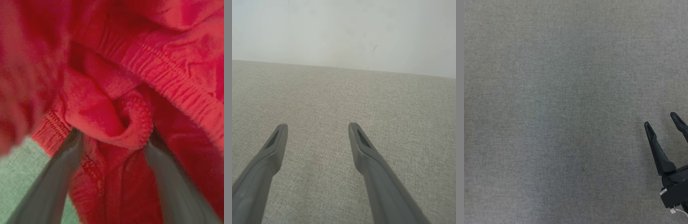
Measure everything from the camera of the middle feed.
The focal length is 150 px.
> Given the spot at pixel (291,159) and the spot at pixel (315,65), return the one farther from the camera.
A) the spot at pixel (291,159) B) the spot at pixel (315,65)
B
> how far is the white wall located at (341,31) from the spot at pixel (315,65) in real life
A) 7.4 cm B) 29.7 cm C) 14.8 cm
C
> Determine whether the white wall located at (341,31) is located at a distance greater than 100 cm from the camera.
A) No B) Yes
A
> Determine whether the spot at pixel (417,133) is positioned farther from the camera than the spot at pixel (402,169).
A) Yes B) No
A
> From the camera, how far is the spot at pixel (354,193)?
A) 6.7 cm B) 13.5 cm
B
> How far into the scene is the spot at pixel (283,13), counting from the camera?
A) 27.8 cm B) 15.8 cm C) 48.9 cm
C
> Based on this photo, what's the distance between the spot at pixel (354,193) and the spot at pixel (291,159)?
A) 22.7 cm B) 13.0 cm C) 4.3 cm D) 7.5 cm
D
